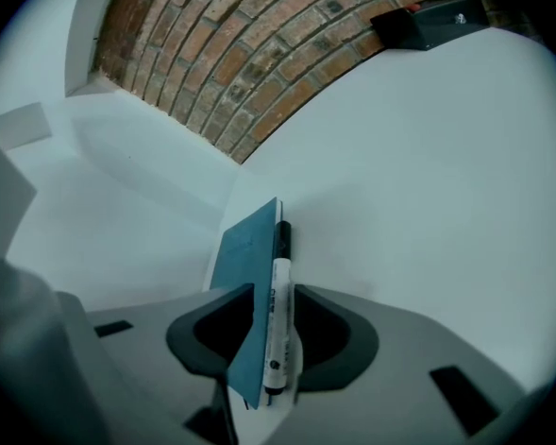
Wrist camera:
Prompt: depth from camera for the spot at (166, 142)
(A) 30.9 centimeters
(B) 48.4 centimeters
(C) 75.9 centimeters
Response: (A)

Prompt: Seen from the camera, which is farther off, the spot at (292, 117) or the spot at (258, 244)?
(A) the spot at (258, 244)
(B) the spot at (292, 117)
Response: (B)

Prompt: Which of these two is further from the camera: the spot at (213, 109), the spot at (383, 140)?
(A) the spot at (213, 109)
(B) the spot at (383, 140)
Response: (A)

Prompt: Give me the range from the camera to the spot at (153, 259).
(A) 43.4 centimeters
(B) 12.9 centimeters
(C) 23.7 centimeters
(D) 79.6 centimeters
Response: (C)

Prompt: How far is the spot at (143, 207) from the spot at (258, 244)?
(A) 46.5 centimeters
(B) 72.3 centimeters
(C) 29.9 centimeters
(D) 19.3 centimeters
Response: (C)

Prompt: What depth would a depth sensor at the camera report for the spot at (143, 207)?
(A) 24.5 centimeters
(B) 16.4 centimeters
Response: (A)

